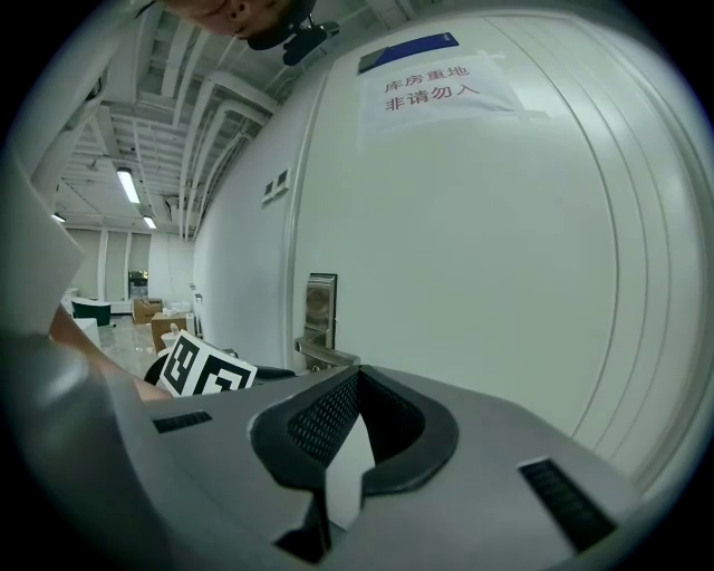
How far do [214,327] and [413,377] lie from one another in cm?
193.6

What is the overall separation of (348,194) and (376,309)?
21.6 centimetres

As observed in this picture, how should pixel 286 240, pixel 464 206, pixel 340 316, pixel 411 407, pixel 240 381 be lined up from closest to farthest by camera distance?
pixel 411 407, pixel 240 381, pixel 464 206, pixel 340 316, pixel 286 240

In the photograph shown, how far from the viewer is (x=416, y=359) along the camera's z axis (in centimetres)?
22.3

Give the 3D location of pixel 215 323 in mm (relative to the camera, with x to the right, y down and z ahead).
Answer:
(-1338, 386, 1265)

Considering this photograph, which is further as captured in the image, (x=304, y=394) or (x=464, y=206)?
(x=464, y=206)

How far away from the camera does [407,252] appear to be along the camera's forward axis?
0.235m

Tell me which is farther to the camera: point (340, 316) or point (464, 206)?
point (340, 316)

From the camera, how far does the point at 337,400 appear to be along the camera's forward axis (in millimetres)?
77

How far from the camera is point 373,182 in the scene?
10.50 inches

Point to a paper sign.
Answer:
[441, 83]

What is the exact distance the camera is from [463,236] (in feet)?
0.640

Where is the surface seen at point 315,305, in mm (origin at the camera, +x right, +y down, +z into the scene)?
(-85, 43, 318)

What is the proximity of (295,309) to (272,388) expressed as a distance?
31.4cm

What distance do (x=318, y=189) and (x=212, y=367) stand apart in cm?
36.6

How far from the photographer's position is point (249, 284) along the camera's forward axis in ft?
2.249

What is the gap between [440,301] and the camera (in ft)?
0.689

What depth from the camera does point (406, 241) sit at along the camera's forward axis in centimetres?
23.6
